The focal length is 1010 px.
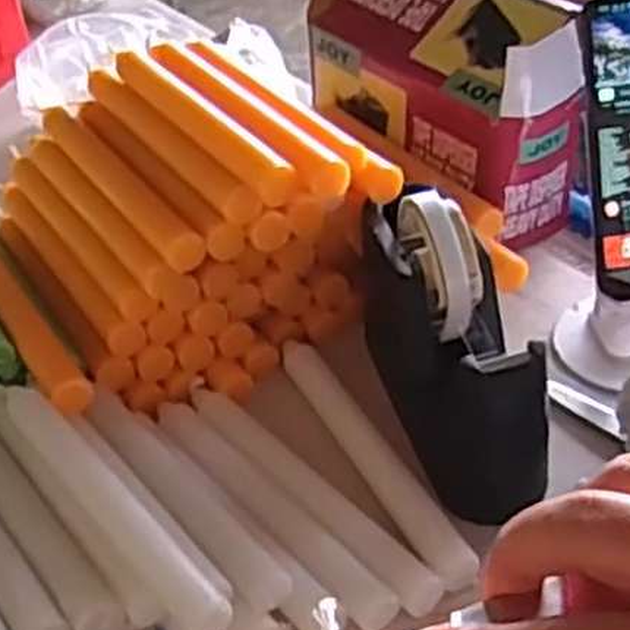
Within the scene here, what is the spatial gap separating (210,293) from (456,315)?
16.0 centimetres

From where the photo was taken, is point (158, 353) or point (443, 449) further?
point (158, 353)

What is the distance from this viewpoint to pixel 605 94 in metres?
0.542

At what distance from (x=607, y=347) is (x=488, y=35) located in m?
0.232

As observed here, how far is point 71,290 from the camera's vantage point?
635 mm

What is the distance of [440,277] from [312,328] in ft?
0.509

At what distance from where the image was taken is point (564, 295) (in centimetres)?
67.1

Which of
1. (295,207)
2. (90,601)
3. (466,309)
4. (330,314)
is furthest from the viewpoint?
(330,314)

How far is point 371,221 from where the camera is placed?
587 mm

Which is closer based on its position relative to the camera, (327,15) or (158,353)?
(158,353)

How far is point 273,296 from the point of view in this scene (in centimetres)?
62.7

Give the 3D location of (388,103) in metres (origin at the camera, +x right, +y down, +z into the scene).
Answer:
(0.055, -0.157, 0.747)

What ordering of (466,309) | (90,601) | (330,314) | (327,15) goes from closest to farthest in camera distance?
1. (90,601)
2. (466,309)
3. (330,314)
4. (327,15)

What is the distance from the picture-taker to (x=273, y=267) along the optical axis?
2.041ft

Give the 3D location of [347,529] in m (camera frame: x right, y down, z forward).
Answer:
(0.017, 0.108, 0.509)

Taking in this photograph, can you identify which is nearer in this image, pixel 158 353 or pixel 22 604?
pixel 22 604

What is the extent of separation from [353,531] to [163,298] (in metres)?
0.182

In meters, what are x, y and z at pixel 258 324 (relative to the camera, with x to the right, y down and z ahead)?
(-0.036, 0.006, 0.649)

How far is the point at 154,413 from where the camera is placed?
0.603 meters

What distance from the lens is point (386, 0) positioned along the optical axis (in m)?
0.772

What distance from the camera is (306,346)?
63.7 cm

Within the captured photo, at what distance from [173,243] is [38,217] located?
170 millimetres
